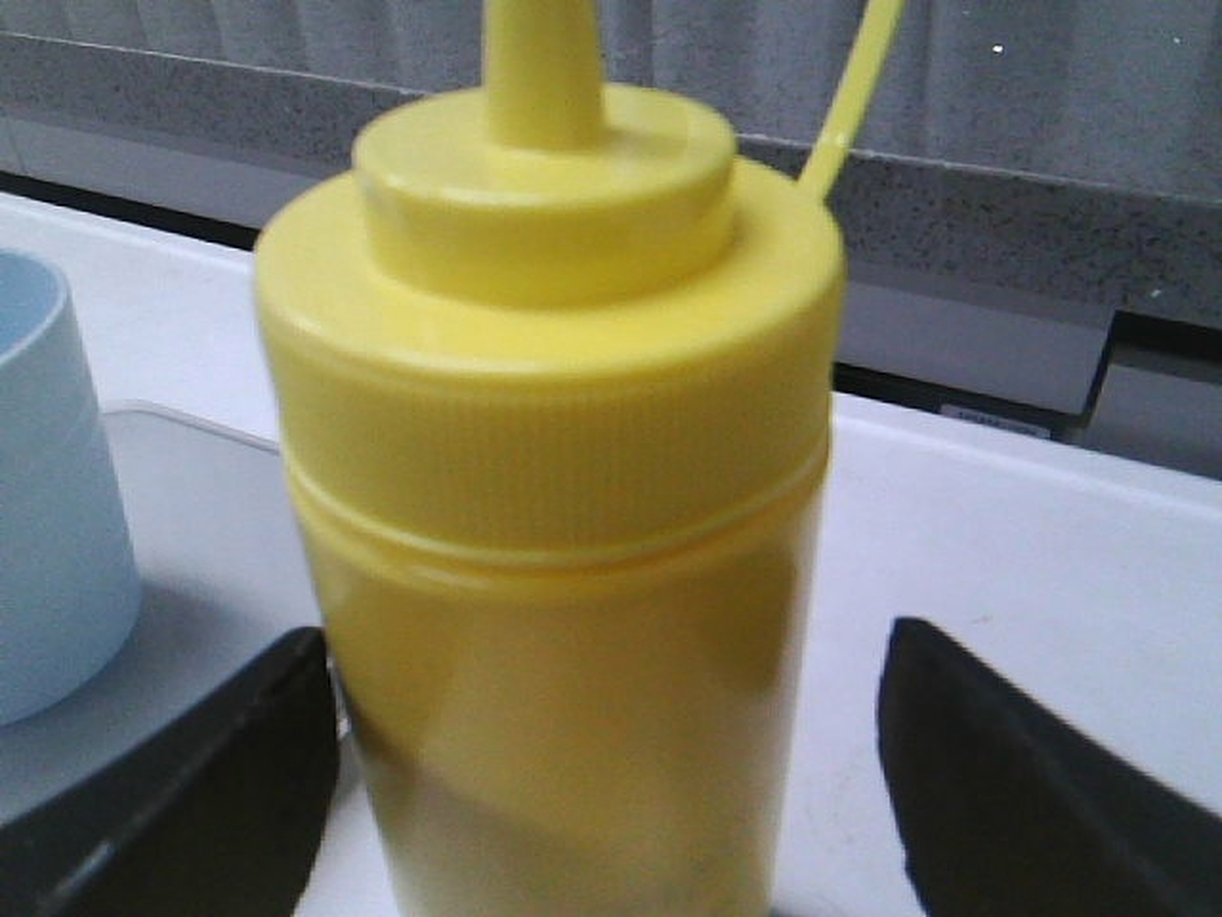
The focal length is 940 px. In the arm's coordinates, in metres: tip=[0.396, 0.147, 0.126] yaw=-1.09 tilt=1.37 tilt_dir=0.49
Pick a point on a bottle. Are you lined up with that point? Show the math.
Bottle: at (556, 440)
Where the gripper would land if lowered straight down: (629, 694)
Offset right in the picture ~ -0.006 m
Offset up in the picture ~ -0.015 m (measured parallel to the ground, though from here the point appears above the landing spot)
Picture right, in the arm's axes = (cos(yaw), sin(yaw)) = (cos(-1.09), sin(-1.09)) = (0.462, -0.887)
Picture up, in the arm's axes = (-sin(yaw), cos(yaw)) = (0.887, 0.462)
Move = offset right * picture right + offset up * picture up = -0.006 * (0.462, -0.887) + (-0.015) * (0.887, 0.462) = (-0.016, -0.002) m
Target = tip + move = (0.396, 0.147) + (-0.016, -0.002) = (0.380, 0.145) m
Length of the move = sqrt((-0.016)**2 + (-0.002)**2) = 0.016 m
Lined up (within 0.02 m)? 0.016 < 0.02, so yes
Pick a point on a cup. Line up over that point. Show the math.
Cup: at (48, 554)
Where the gripper would land if lowered straight down: (629, 694)
Offset right in the picture ~ -0.113 m
Offset up in the picture ~ 0.062 m
Picture right, in the arm's axes = (cos(yaw), sin(yaw)) = (cos(-1.09), sin(-1.09)) = (0.462, -0.887)
Picture up, in the arm's axes = (-sin(yaw), cos(yaw)) = (0.887, 0.462)
Move = offset right * picture right + offset up * picture up = -0.113 * (0.462, -0.887) + 0.062 * (0.887, 0.462) = (0.003, 0.129) m
Target = tip + move = (0.396, 0.147) + (0.003, 0.129) = (0.399, 0.276) m
Length of the move = sqrt(0.003**2 + 0.129**2) = 0.129 m
Lined up already (within 0.02 m)? 0.129 >= 0.02, so no
